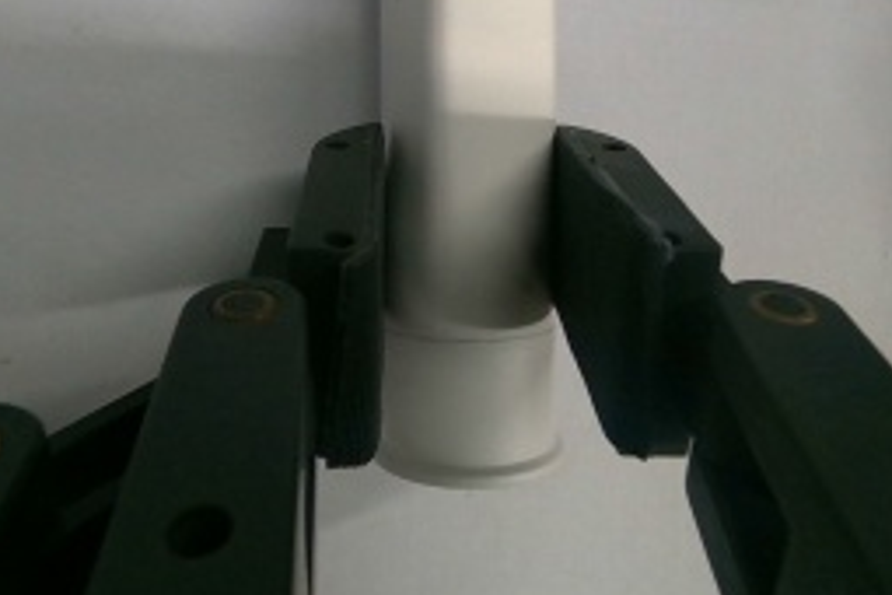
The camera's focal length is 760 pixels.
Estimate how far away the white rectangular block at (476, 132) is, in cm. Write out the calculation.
Actual span ≈ 2.3 cm
Edge pixels: (381, 132), (552, 133)
Span in pixels = √((552 − 381)² + (133 − 132)²) = 171 px
Distance = focal length × actual span ÷ span in pixels = 760 × 2.3 ÷ 171 = 10.2 cm
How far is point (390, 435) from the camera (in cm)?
9.9
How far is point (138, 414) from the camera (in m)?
0.069
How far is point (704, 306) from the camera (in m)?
0.076
